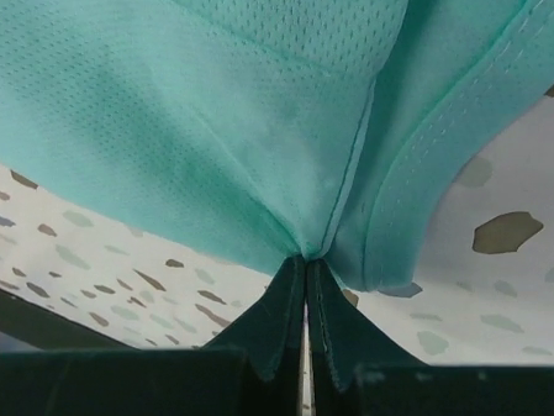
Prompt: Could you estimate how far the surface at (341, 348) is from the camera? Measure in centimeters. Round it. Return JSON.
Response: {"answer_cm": 8}

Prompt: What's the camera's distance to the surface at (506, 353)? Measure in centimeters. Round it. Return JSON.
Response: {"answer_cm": 16}

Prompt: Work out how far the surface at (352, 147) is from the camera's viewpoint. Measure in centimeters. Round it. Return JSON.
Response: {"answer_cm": 11}

